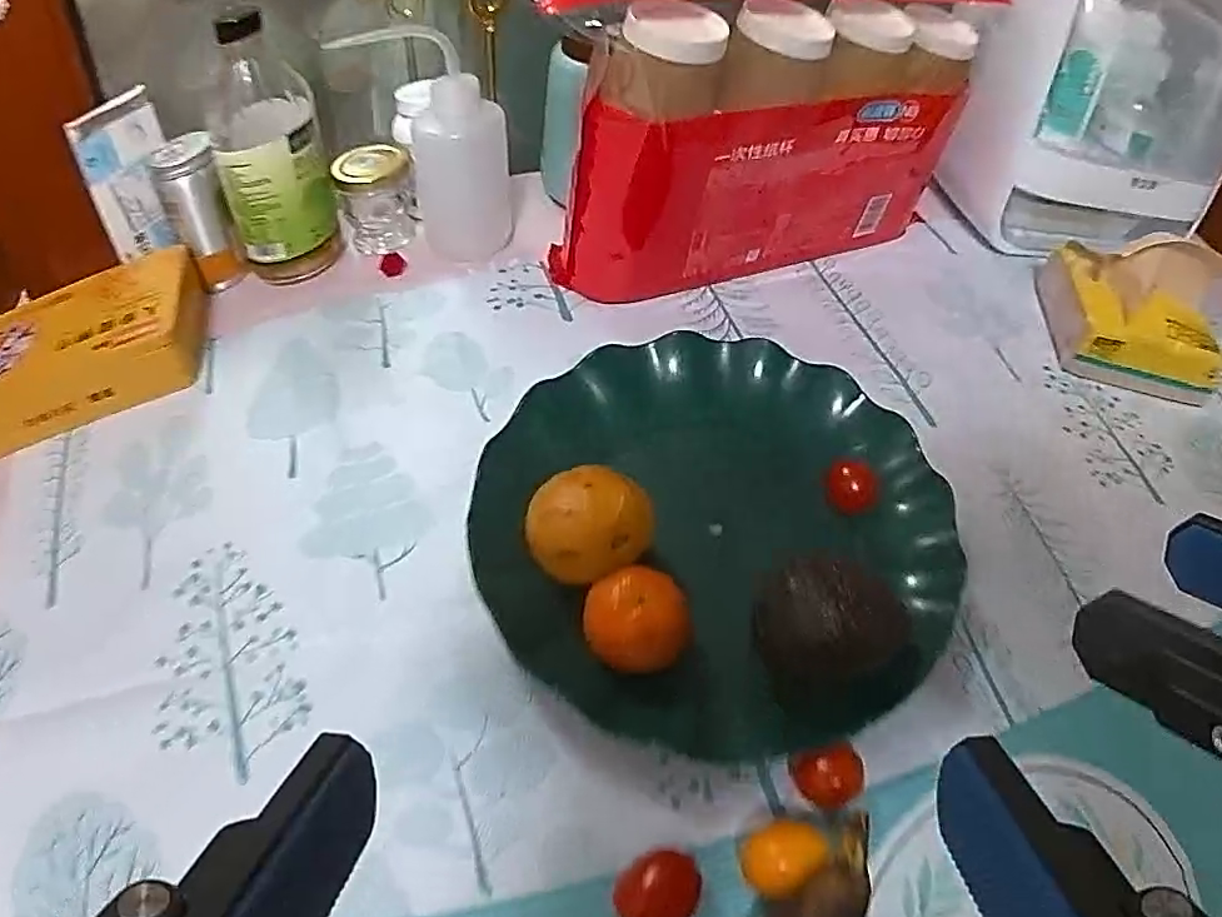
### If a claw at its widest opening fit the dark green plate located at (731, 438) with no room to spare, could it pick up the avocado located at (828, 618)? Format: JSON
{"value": "yes"}

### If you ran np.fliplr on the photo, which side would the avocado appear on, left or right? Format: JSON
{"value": "left"}

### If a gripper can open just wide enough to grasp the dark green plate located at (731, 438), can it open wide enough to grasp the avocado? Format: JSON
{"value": "yes"}

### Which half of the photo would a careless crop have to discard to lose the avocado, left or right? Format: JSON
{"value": "right"}

